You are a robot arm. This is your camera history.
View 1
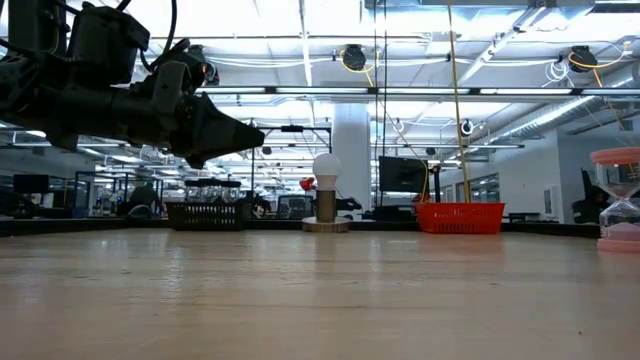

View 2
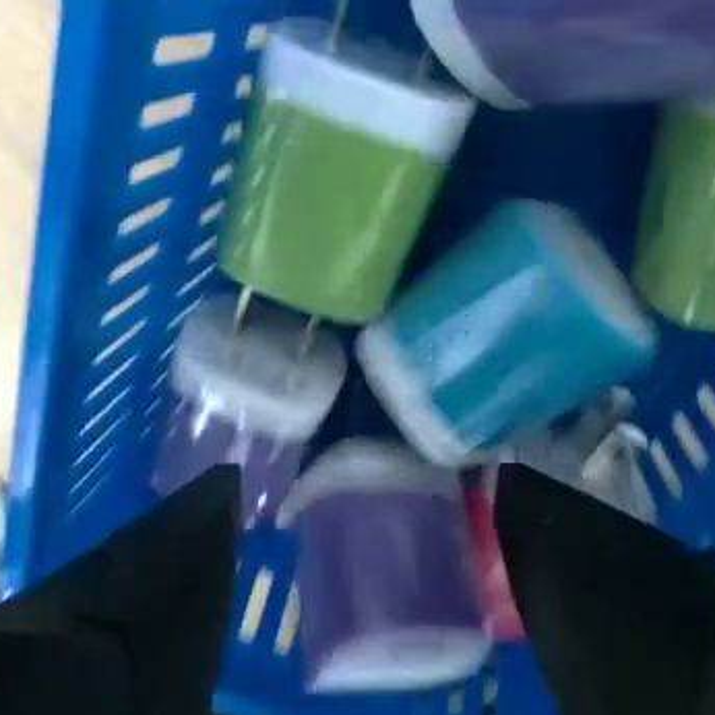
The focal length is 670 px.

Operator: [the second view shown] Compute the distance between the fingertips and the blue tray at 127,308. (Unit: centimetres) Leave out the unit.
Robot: 4.7
